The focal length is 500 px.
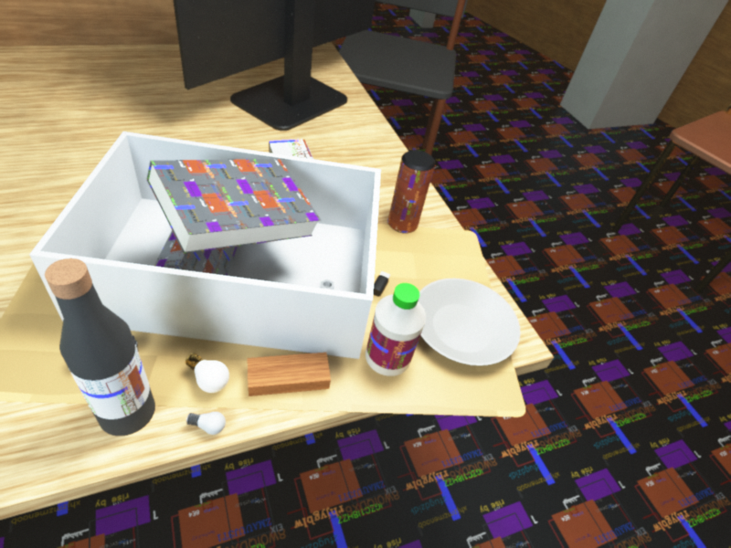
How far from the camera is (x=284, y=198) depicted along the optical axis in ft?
2.16

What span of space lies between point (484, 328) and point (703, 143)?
151.4 cm

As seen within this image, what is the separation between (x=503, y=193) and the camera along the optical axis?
2.16 m

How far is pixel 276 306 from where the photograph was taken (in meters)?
0.58

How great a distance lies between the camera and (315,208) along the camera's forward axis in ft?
2.62

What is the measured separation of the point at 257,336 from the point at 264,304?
66 millimetres

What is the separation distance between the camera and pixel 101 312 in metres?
0.43

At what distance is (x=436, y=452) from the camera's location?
1.30 metres

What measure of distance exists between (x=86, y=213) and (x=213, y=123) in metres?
0.42

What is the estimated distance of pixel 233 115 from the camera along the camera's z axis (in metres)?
1.02

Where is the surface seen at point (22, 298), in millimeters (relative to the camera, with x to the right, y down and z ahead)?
(-447, 32, 646)

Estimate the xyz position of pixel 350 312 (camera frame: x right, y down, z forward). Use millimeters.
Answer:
(-18, 46, 584)

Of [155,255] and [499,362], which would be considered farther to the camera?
[155,255]

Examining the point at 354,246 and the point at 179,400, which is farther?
the point at 354,246

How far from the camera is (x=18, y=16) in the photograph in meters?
1.06

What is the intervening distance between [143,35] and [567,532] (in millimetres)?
1566

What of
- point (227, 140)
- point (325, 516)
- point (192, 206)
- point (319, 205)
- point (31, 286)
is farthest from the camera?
point (325, 516)
